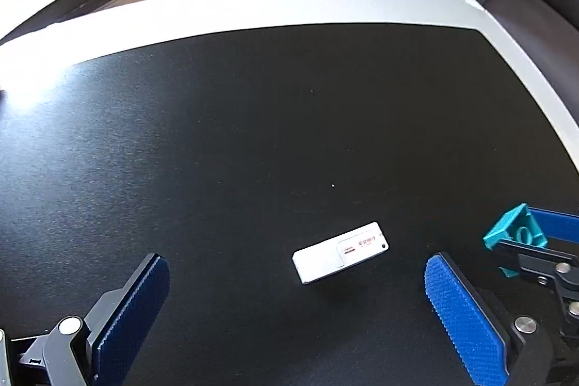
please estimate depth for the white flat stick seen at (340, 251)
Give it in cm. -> 18.1
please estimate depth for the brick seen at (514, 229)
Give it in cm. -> 15.3
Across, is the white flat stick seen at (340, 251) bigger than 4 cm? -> No.
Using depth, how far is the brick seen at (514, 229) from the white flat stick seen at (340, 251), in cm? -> 10.7
